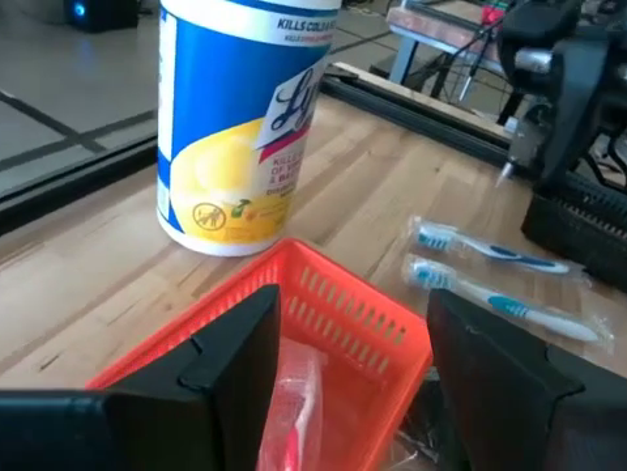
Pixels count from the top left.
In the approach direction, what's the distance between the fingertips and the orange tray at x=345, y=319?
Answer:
The orange tray at x=345, y=319: 5.4 inches.
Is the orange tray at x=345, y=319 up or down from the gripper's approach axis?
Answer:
Shift down.
